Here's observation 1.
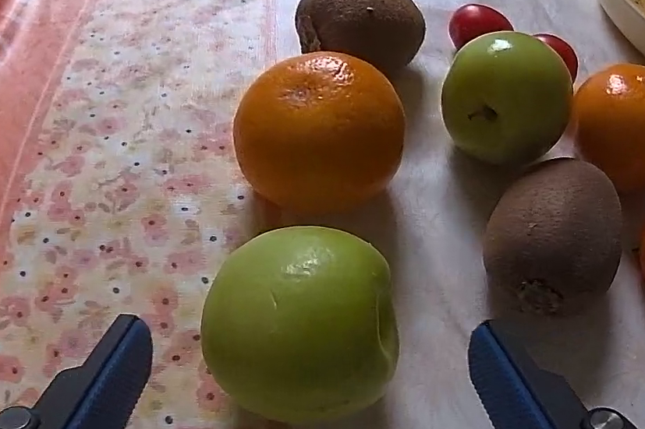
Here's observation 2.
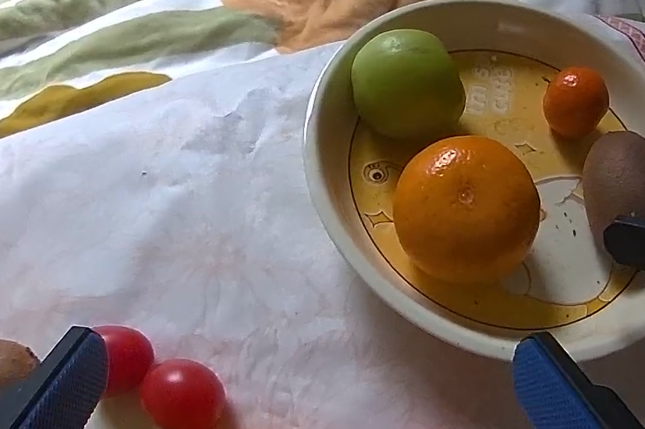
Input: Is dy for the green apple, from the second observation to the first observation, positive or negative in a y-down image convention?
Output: Positive.
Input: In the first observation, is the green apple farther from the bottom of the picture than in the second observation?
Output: No.
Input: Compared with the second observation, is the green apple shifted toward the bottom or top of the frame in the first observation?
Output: Bottom.
